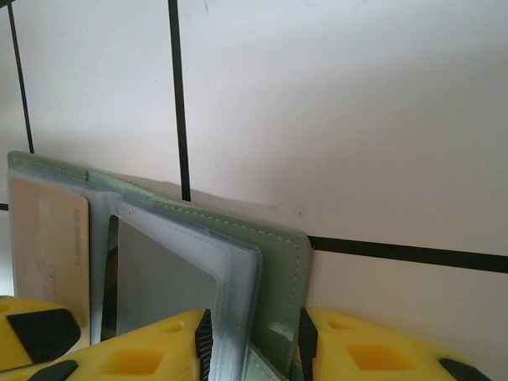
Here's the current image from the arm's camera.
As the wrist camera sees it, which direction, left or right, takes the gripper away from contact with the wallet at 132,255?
right

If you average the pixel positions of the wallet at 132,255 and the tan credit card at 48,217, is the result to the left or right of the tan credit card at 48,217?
right

